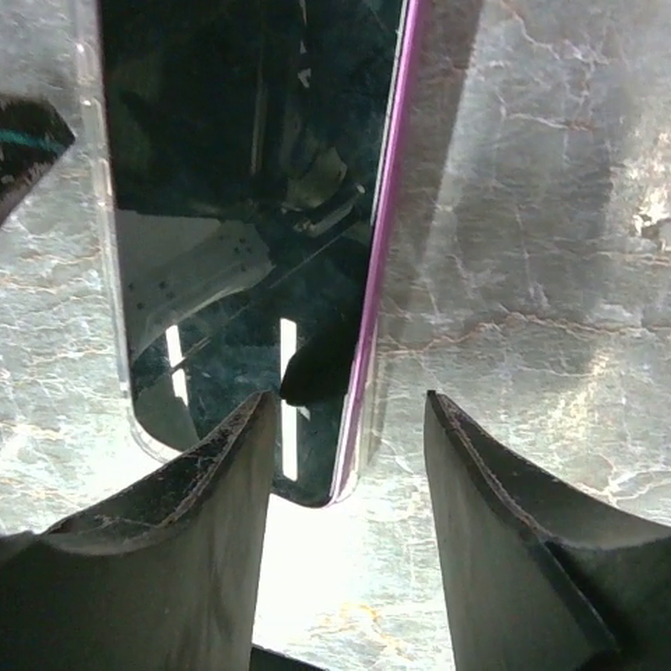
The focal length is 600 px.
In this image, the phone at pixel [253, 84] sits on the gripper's left.
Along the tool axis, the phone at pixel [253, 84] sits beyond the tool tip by 49 mm.
